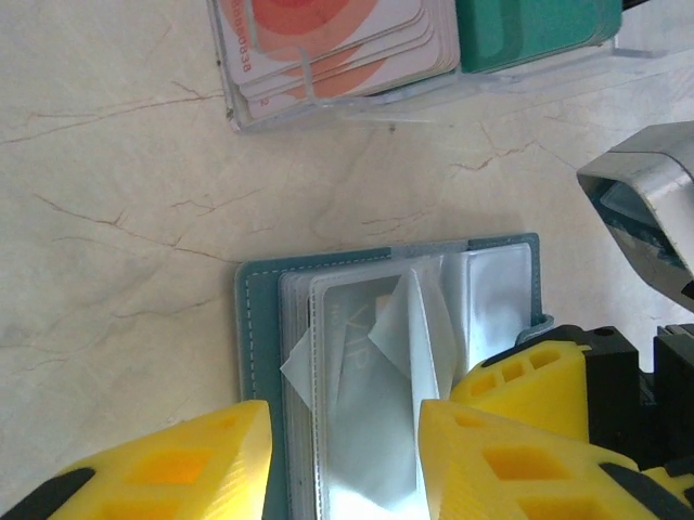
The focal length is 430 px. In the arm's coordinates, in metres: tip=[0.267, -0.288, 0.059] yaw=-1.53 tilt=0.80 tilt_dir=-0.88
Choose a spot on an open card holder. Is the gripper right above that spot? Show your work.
Open card holder: pixel (258, 358)
Where the gripper would land: (258, 383)
Error right in the picture: about -0.001 m
Error up in the picture: about 0.007 m
Picture right, in the arm's axes = (cos(yaw), sin(yaw)) = (cos(-1.53), sin(-1.53)) = (0.041, -0.999)
Picture up, in the arm's axes = (-sin(yaw), cos(yaw)) = (0.999, 0.041)
Move = error right * picture right + error up * picture up = -0.001 * (0.041, -0.999) + 0.007 * (0.999, 0.041) = (0.007, 0.001) m
New position = tip + move = (0.267, -0.288) + (0.007, 0.001) = (0.274, -0.287) m
Distance to move = sqrt(0.007^2 + 0.001^2) = 0.007 m
Lined up (within 0.02 m)? 0.007 < 0.02, so yes
